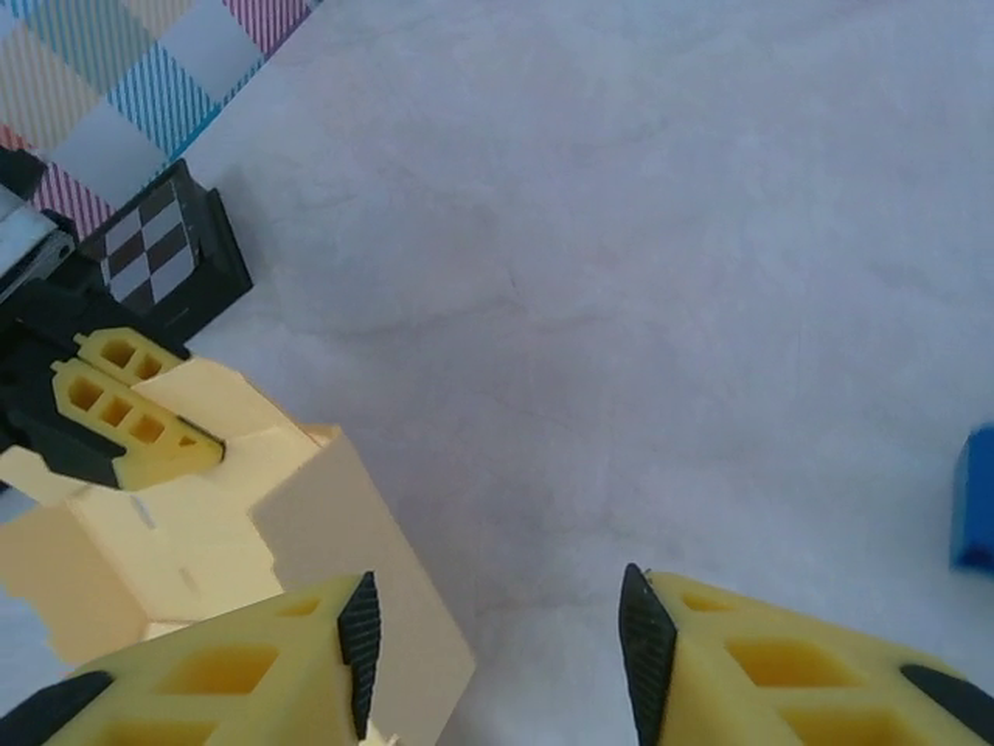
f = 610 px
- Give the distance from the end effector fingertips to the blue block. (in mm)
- Around 174 mm.
